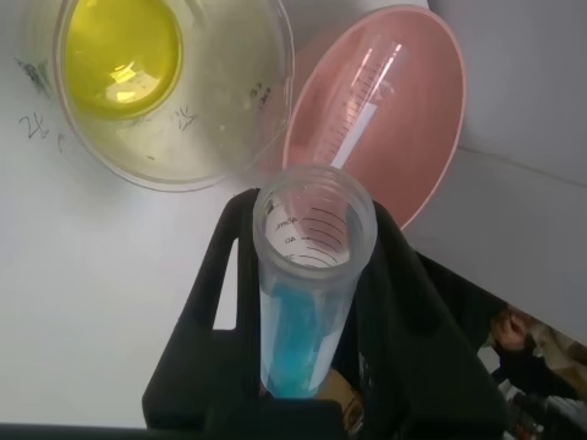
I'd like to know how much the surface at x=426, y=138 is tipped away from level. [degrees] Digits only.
67

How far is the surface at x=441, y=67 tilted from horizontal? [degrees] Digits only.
65

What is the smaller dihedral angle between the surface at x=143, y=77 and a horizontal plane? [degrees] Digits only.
1

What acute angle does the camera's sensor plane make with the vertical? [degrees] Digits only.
45

